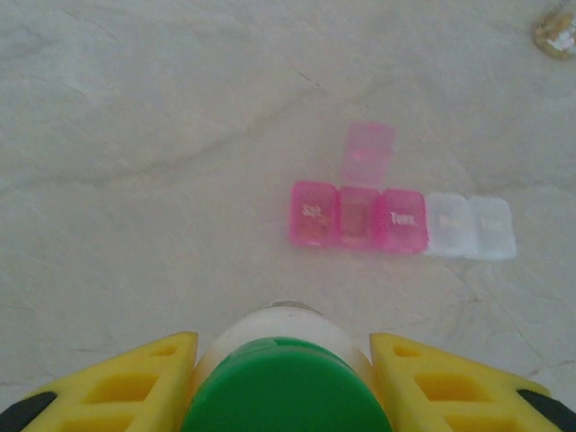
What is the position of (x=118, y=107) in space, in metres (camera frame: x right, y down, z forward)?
(-0.121, -0.077, 0.254)

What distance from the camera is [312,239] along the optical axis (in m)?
0.217

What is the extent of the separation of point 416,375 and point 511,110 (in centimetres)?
29.6

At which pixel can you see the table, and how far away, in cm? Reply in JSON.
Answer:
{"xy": [132, 179], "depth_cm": 23.8}

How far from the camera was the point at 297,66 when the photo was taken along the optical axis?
283 mm

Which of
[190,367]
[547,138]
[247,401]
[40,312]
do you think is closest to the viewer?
[247,401]

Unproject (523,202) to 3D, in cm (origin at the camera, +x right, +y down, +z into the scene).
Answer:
(17.3, -1.0, 26.6)

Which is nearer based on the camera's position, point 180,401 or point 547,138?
point 180,401

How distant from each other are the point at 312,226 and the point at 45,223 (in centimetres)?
16.7

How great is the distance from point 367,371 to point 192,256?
162 mm

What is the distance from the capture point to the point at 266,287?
225 millimetres

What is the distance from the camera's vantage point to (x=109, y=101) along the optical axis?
0.836 ft

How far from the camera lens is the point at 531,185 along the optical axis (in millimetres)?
271

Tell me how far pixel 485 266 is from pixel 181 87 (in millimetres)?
250

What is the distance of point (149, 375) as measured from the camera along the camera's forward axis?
2.69 inches

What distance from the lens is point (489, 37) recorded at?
316mm

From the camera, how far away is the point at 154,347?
0.081m

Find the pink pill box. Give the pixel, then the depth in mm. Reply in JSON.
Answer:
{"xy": [402, 220], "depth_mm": 225}

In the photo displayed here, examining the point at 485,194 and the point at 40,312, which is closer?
the point at 40,312
